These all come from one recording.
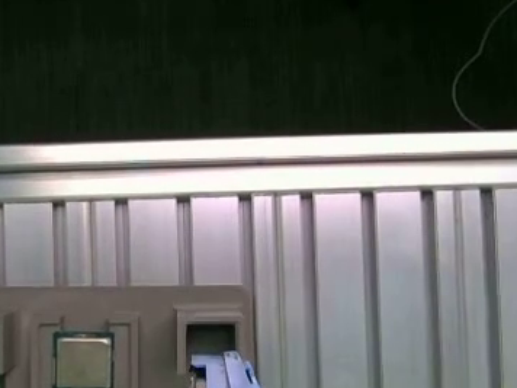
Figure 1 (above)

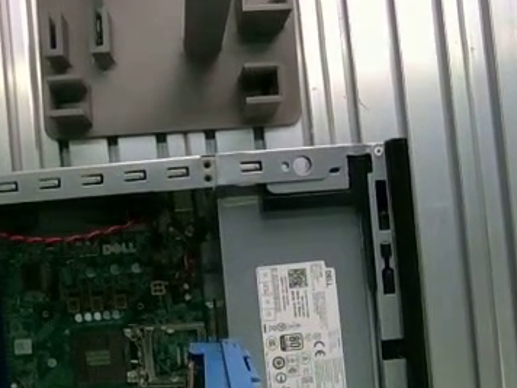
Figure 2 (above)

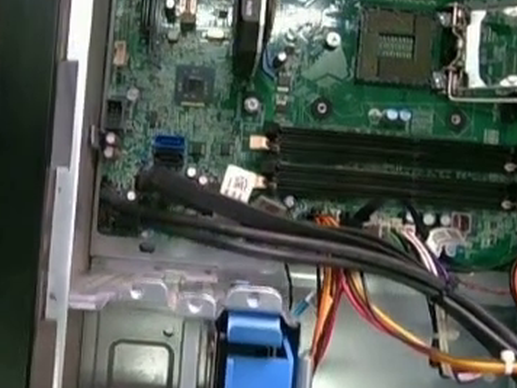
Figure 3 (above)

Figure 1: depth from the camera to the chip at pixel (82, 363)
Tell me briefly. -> About 32.8cm from the camera.
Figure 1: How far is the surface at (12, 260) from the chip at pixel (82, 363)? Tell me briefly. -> approx 8.0cm
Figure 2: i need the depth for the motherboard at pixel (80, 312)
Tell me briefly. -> Somewhere near 42.9cm.
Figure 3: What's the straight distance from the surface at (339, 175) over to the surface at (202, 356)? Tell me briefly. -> Just about 16.7cm.
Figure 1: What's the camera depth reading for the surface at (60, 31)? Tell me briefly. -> That's 118.8cm.
